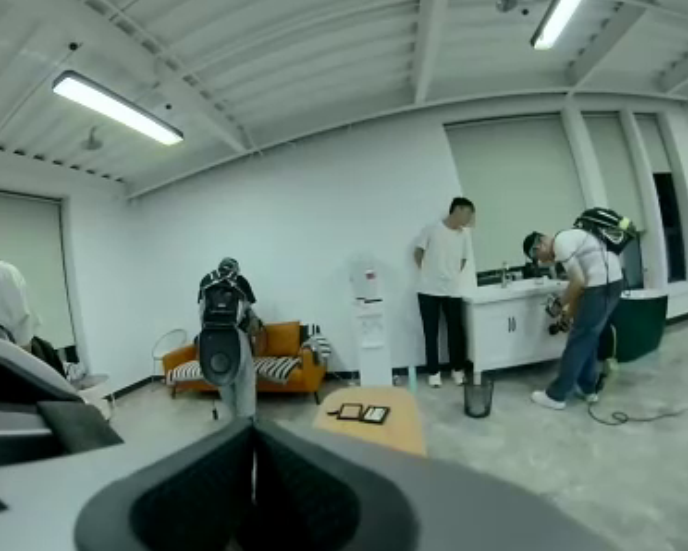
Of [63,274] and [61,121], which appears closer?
[61,121]

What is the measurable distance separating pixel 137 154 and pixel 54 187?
3.145ft

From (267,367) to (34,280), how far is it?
249.6 centimetres

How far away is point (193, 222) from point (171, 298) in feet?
3.17

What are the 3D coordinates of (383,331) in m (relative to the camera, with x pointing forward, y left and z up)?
(2.466, -0.354, -0.485)

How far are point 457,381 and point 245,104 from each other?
3.03 m

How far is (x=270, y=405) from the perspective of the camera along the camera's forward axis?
7.331 feet

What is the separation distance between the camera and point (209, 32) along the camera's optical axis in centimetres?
128.0

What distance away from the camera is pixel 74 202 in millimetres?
2030

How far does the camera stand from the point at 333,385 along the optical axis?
103.24 inches

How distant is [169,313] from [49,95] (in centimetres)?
257.9

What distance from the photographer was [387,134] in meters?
2.71

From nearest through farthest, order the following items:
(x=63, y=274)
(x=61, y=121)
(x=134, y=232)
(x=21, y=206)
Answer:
(x=61, y=121) < (x=21, y=206) < (x=63, y=274) < (x=134, y=232)

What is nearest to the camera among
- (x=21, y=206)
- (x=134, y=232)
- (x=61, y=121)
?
(x=61, y=121)

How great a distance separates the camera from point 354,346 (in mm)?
2761

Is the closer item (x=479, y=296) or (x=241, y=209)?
(x=479, y=296)

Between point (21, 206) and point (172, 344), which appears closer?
point (21, 206)

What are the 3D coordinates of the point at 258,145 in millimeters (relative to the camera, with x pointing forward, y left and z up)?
(2635, 822, 1354)

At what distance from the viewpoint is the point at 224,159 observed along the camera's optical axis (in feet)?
8.75

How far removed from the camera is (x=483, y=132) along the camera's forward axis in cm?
275.4

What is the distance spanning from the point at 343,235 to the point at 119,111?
212.6cm

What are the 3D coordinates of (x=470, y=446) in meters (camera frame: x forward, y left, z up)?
(1.483, -0.781, -0.960)

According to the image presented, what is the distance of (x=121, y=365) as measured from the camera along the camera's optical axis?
7.862 feet
